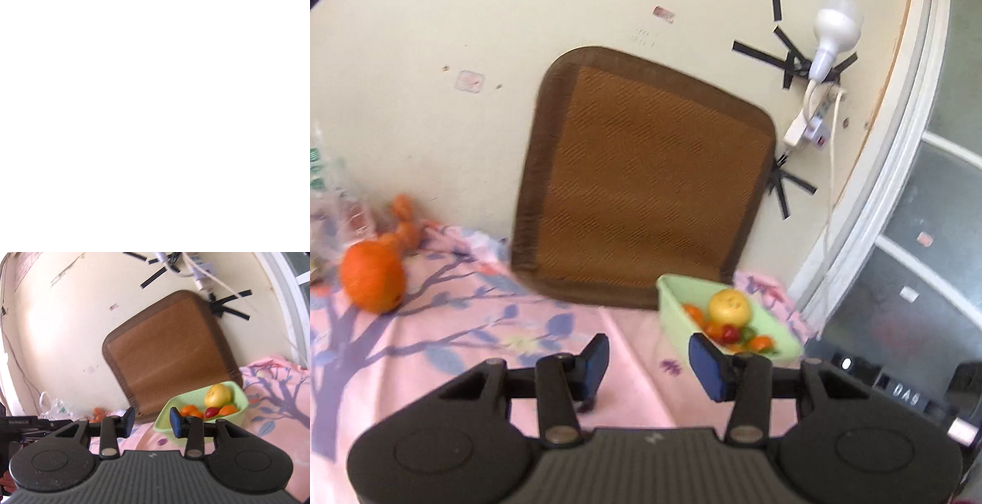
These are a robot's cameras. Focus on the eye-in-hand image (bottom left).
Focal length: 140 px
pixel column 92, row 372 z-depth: 55.0 cm
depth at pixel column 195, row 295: 36.4 cm
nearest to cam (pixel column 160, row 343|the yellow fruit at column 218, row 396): the yellow fruit at column 218, row 396
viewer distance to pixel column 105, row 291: 44.6 cm
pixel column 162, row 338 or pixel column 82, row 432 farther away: pixel column 162, row 338
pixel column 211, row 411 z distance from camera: 27.3 cm
